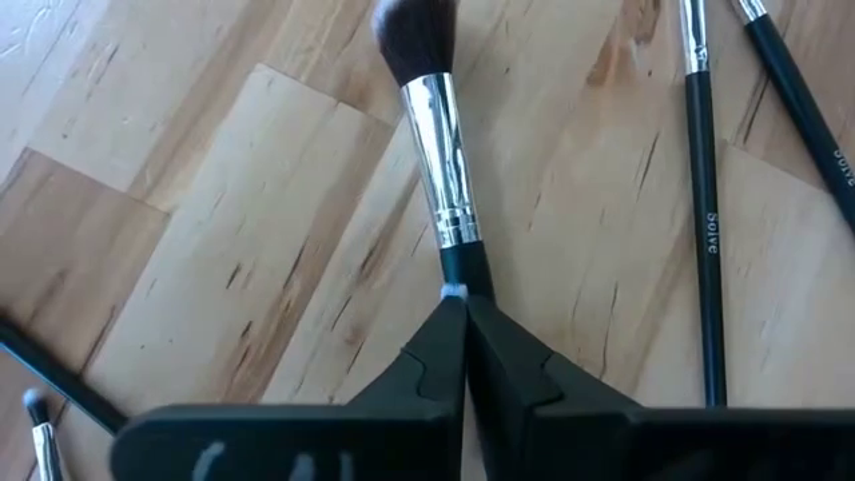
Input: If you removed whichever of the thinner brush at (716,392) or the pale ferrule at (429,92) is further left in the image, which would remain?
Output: the thinner brush
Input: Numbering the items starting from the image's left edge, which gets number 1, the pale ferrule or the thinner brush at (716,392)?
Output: the pale ferrule
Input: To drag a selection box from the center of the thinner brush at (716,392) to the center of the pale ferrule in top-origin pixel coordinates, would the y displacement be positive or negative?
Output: negative
